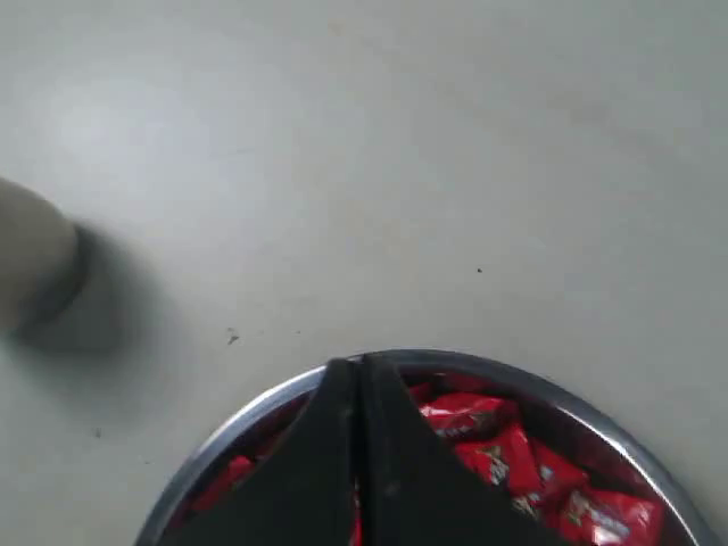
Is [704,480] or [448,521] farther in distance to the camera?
[704,480]

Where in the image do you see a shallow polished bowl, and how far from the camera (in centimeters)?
(478, 364), 22.2 centimeters

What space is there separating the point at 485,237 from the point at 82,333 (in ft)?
0.676

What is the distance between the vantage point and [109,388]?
27.6 centimetres

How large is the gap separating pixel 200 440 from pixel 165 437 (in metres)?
0.017

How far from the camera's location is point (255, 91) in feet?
0.995

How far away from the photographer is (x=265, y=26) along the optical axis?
0.311 m

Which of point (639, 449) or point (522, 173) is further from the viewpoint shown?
point (522, 173)

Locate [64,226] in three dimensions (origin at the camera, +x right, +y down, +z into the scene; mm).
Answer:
(-143, -11, 271)

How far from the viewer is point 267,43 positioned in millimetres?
309

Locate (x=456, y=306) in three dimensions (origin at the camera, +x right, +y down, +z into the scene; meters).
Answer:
(0.045, 0.027, 0.265)

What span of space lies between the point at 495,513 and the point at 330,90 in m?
0.262

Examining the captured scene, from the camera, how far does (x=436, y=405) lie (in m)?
0.236

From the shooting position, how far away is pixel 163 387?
0.896ft

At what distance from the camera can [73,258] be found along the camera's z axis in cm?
27.8

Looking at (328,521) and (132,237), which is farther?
(132,237)

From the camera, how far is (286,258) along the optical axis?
0.920 ft

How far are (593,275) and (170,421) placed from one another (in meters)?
0.210
